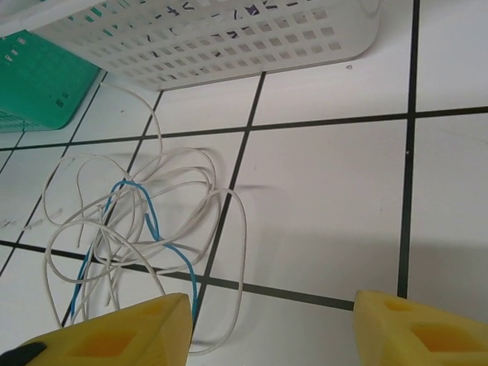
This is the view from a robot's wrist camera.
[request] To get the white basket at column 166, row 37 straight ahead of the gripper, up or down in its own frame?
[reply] Up.
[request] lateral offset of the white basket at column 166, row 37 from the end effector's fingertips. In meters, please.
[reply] 0.062 meters to the left.
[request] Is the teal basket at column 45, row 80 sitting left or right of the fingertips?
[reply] Left.
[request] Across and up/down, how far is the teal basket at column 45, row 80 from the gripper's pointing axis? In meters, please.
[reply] 0.202 meters to the left / 0.029 meters up.
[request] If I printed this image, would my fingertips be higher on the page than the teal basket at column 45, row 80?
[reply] No.
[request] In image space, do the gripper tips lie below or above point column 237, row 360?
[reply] Above.
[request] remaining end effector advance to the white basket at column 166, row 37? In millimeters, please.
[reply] Around 148 millimeters.
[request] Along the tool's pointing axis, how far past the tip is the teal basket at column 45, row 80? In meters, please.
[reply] Around 0.237 meters.
